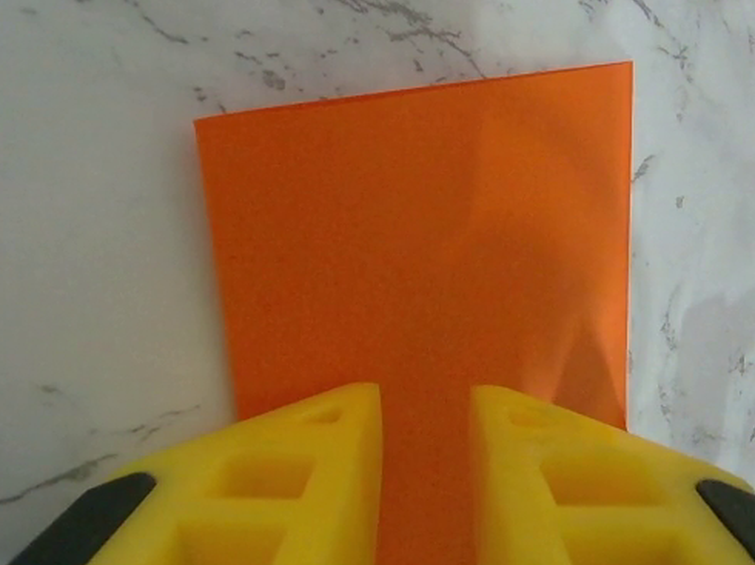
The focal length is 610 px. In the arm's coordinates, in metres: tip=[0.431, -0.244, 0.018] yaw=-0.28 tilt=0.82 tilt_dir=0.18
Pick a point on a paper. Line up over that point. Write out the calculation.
Paper: pixel (416, 247)
Spot straight below the gripper: (404, 404)
Offset right in the image ≈ 0.002 m
Offset up in the image ≈ 0.026 m
Image right, in the arm's axes = (cos(yaw), sin(yaw)) = (cos(-0.28), sin(-0.28)) = (0.961, -0.276)
Image up, in the arm's axes = (-sin(yaw), cos(yaw)) = (0.276, 0.961)
Move = offset right · image right + offset up · image up = 0.002 · (0.961, -0.276) + 0.026 · (0.276, 0.961) = (0.009, 0.024) m
Goal = tip + move = (0.431, -0.244) + (0.009, 0.024) = (0.440, -0.220) m
Distance to move = √(0.009² + 0.024²) = 0.026 m
Lined up to begin with (within 0.02 m)? 0.026 ≥ 0.02, so no
